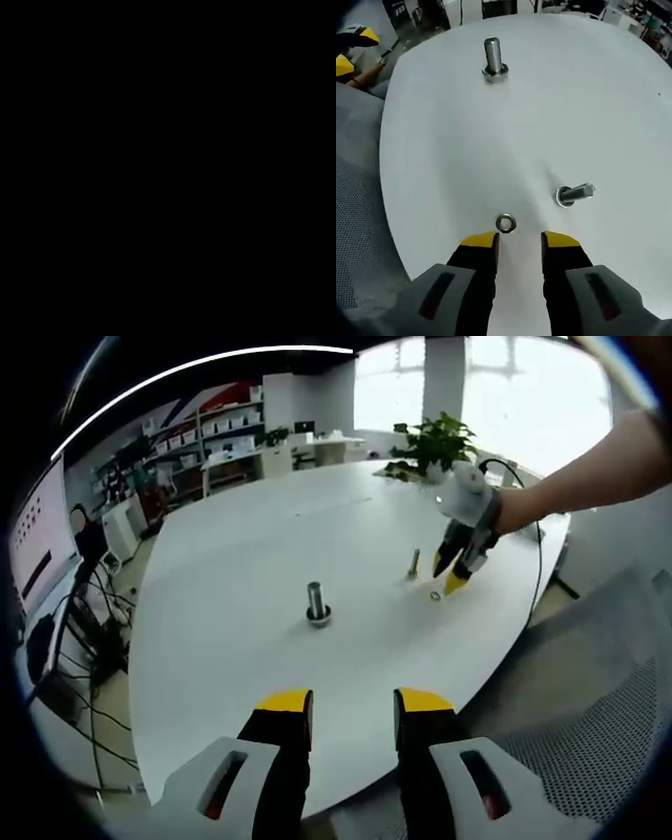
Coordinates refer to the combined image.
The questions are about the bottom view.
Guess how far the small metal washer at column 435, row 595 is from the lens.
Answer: Approximately 36.2 centimetres
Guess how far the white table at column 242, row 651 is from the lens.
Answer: Approximately 28.2 centimetres
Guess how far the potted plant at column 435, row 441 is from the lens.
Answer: Approximately 75.0 centimetres
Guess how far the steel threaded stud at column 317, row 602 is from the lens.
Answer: Approximately 29.1 centimetres
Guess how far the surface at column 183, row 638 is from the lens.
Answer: Approximately 29.1 centimetres
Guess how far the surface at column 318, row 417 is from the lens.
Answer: Approximately 402.4 centimetres
